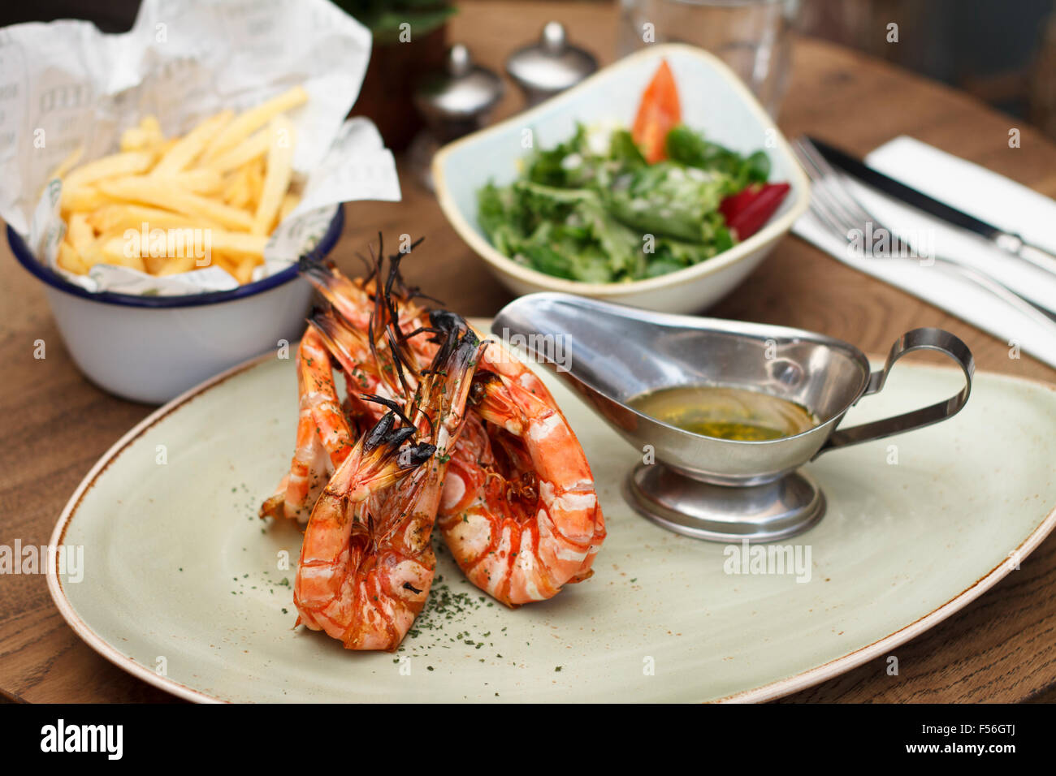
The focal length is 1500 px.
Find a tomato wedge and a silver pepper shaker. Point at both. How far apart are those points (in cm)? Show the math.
Tomato wedge: at (657, 114), depth ≈ 68.2 cm
Silver pepper shaker: at (451, 107), depth ≈ 67.4 cm
Offset in the image plane ≈ 9.3 cm
Depth offset = 68.2 − 67.4 = 0.8 cm
Distance = √(offset in the image plane² + depth offset²) = √(9.3² + 0.8²) = 9.3 cm
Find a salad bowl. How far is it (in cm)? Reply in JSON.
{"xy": [611, 107], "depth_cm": 69.0}
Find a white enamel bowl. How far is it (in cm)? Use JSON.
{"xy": [172, 327], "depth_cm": 54.8}
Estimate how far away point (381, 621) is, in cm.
47.0
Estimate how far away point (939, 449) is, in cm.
54.2
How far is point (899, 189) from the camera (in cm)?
67.6
